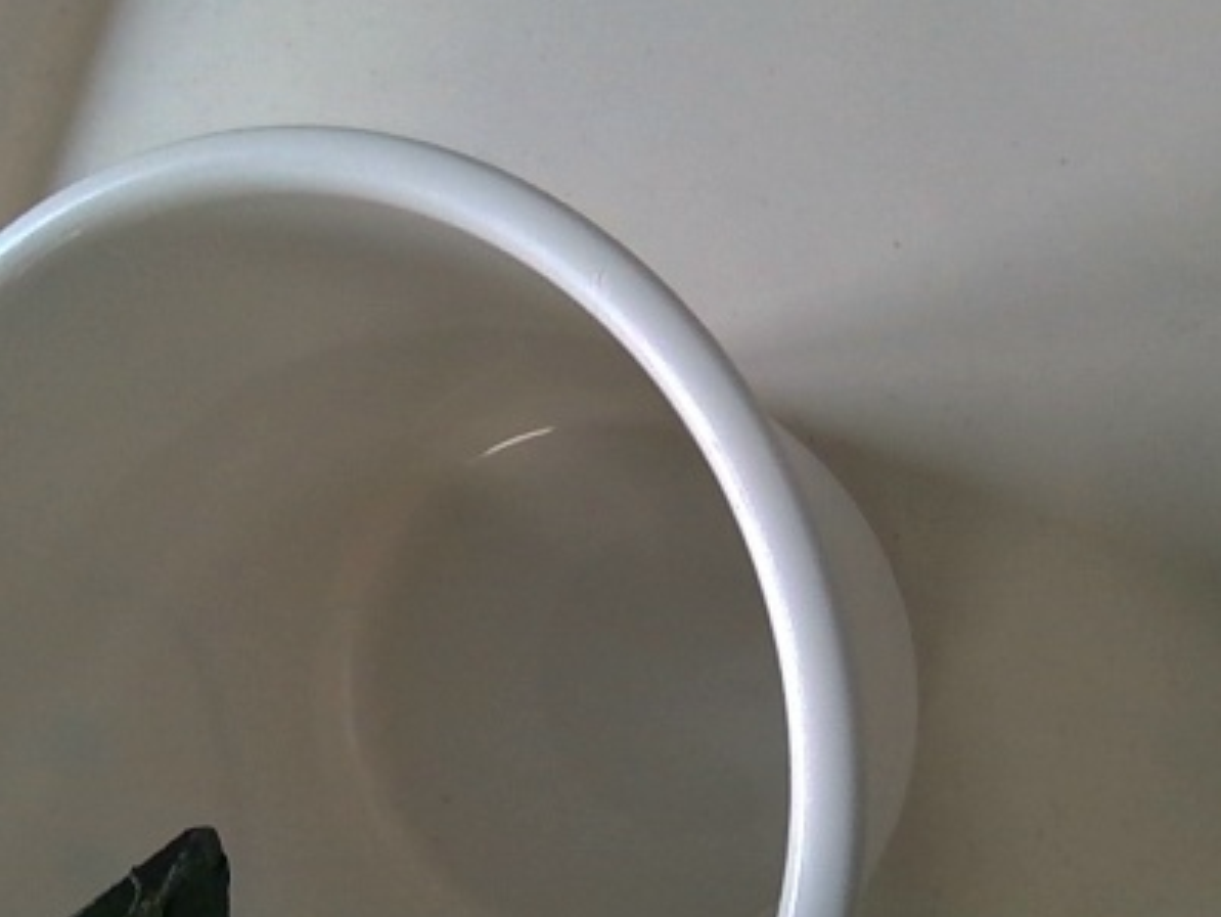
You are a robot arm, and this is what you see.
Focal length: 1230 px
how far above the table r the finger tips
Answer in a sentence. I'd estimate 6.7 centimetres.
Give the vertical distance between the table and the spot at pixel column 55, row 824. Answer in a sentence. Its height is 6.6 centimetres.
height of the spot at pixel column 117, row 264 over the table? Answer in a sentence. It's 8.5 centimetres up.
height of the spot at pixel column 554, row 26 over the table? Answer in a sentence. It's 0.0 centimetres up.
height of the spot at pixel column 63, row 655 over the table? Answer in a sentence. Its height is 6.5 centimetres.
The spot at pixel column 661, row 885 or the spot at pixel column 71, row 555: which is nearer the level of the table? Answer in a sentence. The spot at pixel column 661, row 885 is lower.
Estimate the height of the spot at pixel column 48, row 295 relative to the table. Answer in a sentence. It's 8.6 centimetres up.
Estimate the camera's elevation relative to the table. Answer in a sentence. It's 16.5 centimetres up.
